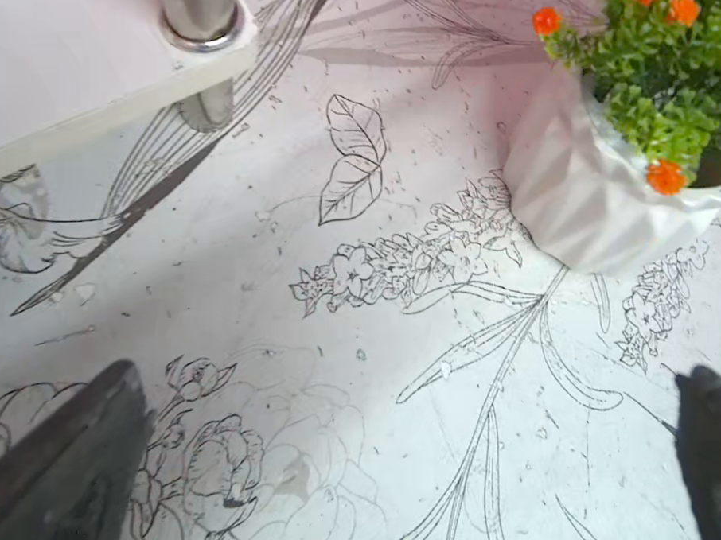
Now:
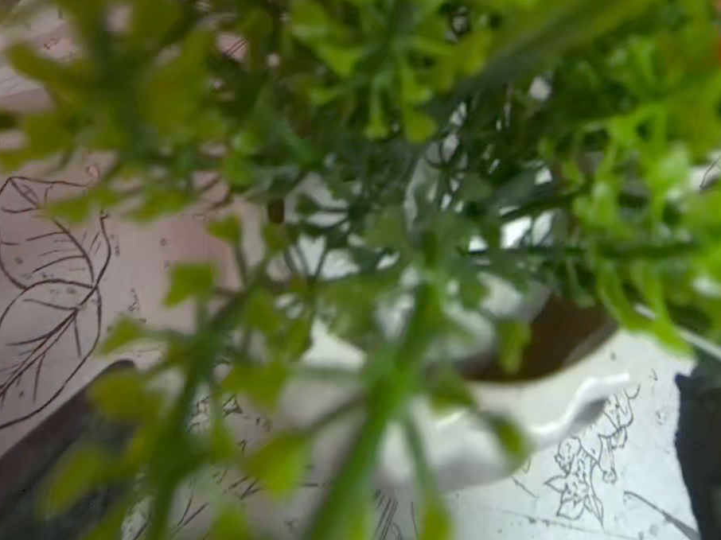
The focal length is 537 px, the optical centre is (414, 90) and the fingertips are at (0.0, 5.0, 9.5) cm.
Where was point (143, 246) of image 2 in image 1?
[403, 151]
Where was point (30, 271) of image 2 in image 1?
[346, 147]
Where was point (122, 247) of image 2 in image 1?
[392, 148]
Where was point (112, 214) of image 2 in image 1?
[389, 130]
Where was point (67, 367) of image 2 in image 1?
[366, 201]
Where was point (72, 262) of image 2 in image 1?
[367, 148]
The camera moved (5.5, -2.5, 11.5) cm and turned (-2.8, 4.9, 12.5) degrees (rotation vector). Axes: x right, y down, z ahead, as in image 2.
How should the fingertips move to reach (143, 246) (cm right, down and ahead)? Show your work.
Match in image 1: (403, 151)
Lens distortion: small
Corrected for the turn = (403, 151) rotated by (2.8, -4.9, -12.5) degrees = (368, 131)
Disparity in x = 368 - 143 = 225 px
Pixels from centre = 368 - 414 = -46 px
Depth = (focal length × move right - pixels from centre × move ahead) / disparity = (537 × 5.5 - (-46) × 11.5) / 225 = (2953.5 - (-529)) / 225 = 3482.5 / 225 = 15.5 cm
Right of the camera ≈ -7.8 cm
Down from the camera ≈ 4.2 cm
From the fingertips = (right, down, depth) - fingertips = (-7.8, 4.2, 15.5) - (0.0, 5.0, 9.5) = (-7.8, -0.8, 6.0) cm
Would the fingertips close on that exact spot? no
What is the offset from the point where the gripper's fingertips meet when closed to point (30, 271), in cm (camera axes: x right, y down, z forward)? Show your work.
Match in image 1: (346, 147)
Lens distortion: small
Corrected for the turn = (346, 147) rotated by (2.8, -4.9, -12.5) degrees = (311, 140)
Disparity in x = 311 - 30 = 281 px
Pixels from centre = 311 - 414 = -103 px
Depth = (focal length × move right - pixels from centre × move ahead) / disparity = (537 × 5.5 - (-103) × 11.5) / 281 = (2953.5 - (-1184.5)) / 281 = 4138 / 281 = 14.7 cm
Right of the camera ≈ -10.5 cm
Down from the camera ≈ 4.7 cm
From the fingertips = (right, down, depth) - fingertips = (-10.5, 4.7, 14.7) - (0.0, 5.0, 9.5) = (-10.5, -0.3, 5.2) cm
Would the fingertips close on that exact spot? no
